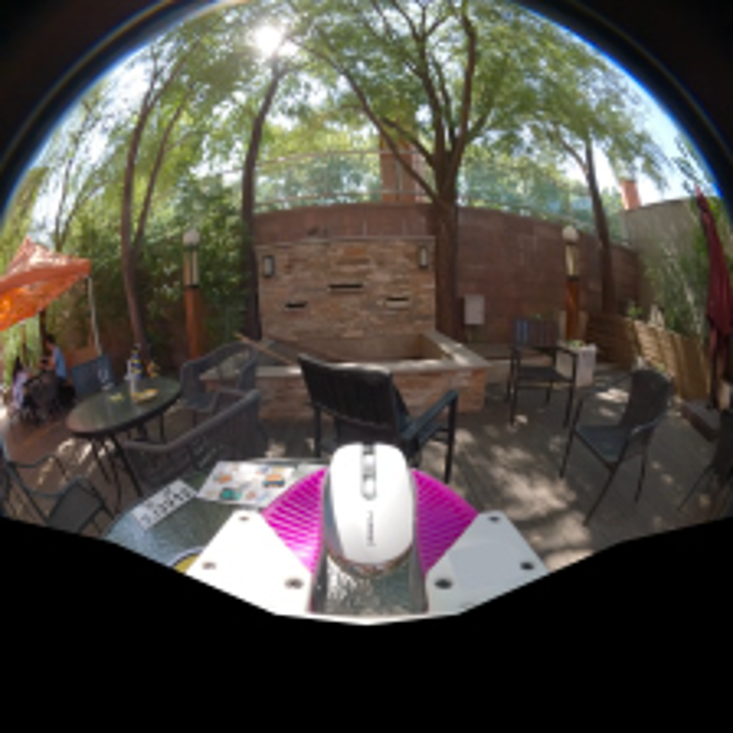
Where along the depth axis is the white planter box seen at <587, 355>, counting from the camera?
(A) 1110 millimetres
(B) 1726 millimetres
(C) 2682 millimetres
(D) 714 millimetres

C

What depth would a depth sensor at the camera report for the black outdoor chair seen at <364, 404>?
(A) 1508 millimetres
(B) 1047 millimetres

B

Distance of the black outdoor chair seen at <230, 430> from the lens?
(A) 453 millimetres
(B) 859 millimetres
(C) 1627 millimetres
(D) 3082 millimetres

B

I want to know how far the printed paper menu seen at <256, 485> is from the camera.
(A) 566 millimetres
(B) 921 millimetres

A

